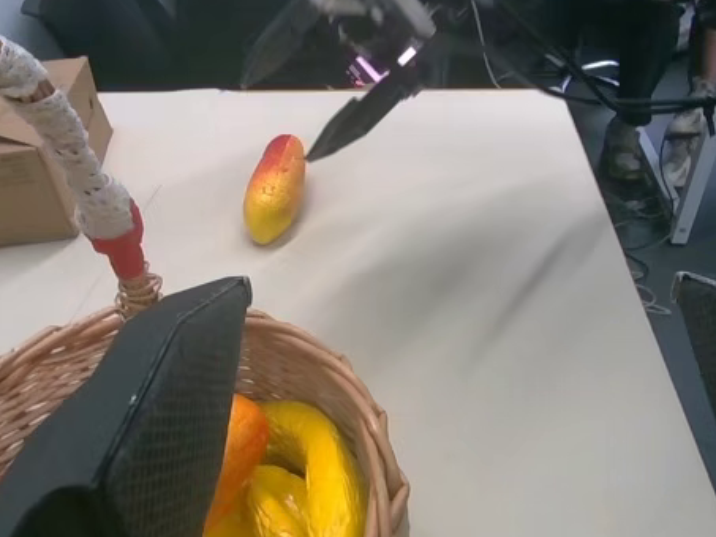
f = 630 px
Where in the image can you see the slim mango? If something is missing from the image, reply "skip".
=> (274, 188)
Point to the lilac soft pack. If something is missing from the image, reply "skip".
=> skip
